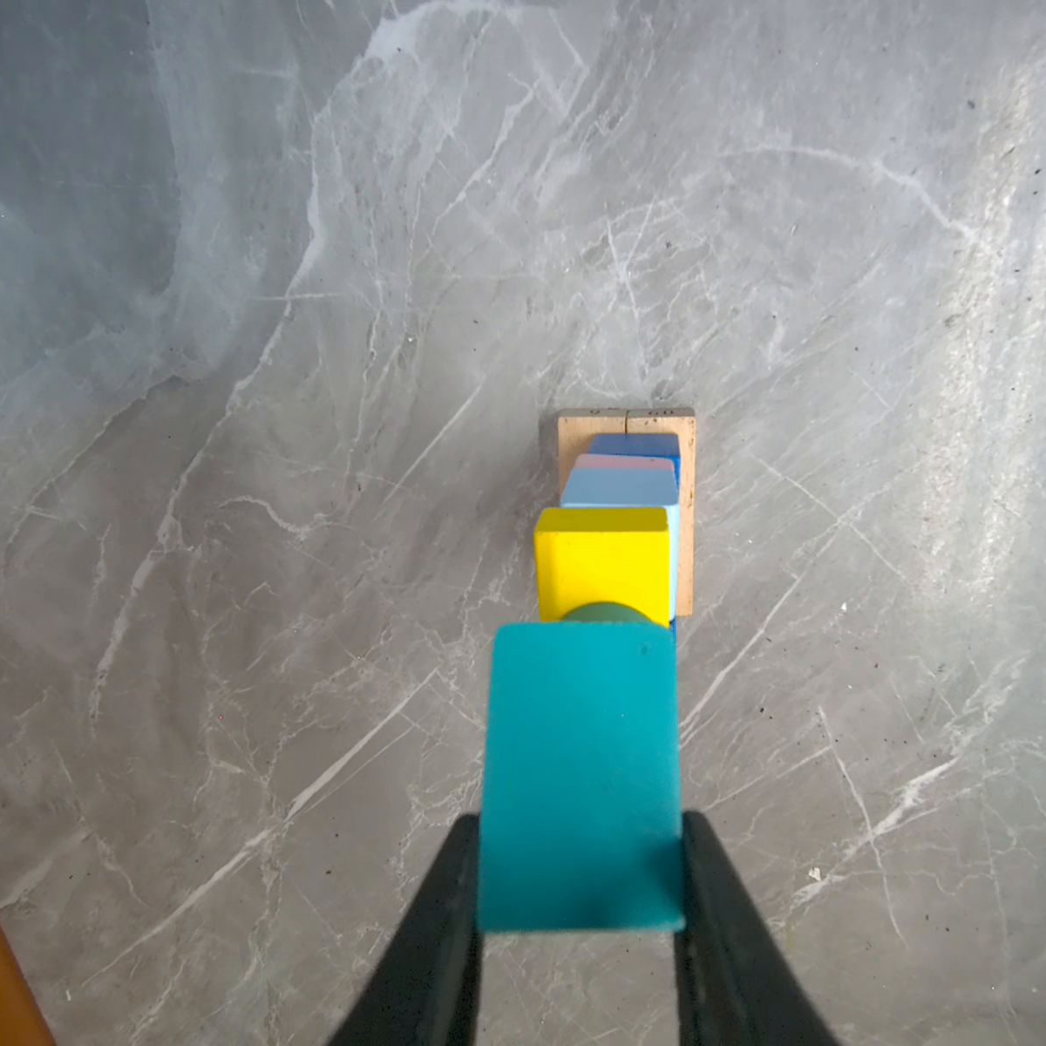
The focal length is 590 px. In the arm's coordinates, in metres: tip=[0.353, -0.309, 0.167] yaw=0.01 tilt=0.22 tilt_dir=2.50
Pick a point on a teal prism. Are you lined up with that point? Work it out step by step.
Teal prism: pixel (580, 770)
Where the gripper would land: (575, 851)
Gap right in the picture ≈ 0.001 m
Gap up in the picture ≈ 0.017 m
Picture right, in the arm's axes = (cos(yaw), sin(yaw)) = (cos(0.01), sin(0.01)) = (1.000, 0.010)
Picture up, in the arm's axes = (-sin(yaw), cos(yaw)) = (-0.010, 1.000)
Move = gap right * picture right + gap up * picture up = 0.001 * (1.000, 0.010) + 0.017 * (-0.010, 1.000) = (0.001, 0.017) m
New position = tip + move = (0.353, -0.309) + (0.001, 0.017) = (0.354, -0.292) m
Distance to move = sqrt(0.001^2 + 0.017^2) = 0.017 m
Lined up (within 0.02 m)? 0.017 < 0.02, so yes
